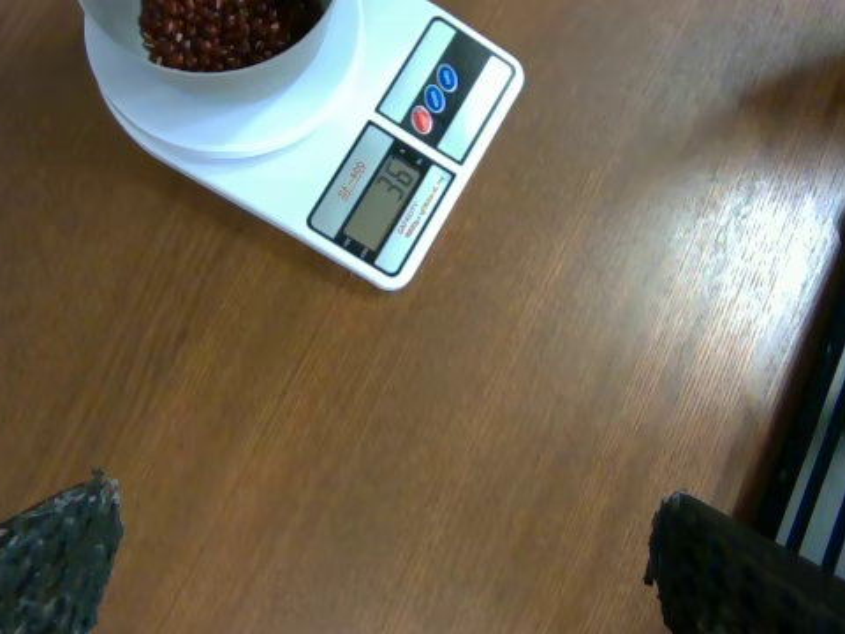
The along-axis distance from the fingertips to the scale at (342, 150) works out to 24.1 cm.
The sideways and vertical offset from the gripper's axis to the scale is 2.8 cm left and 1.8 cm up.
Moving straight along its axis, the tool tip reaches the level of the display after 23.6 cm.
